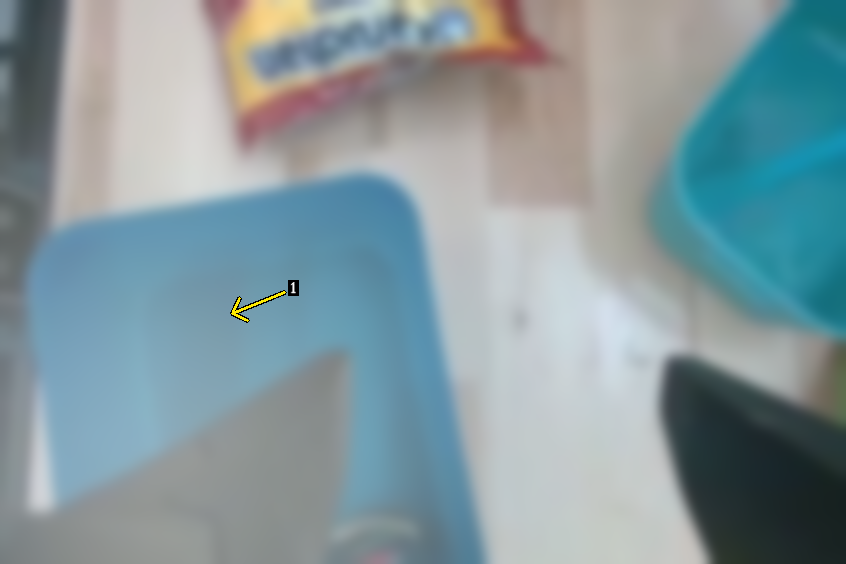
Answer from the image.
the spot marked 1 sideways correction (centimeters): left: 10
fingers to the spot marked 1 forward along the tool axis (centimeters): 16
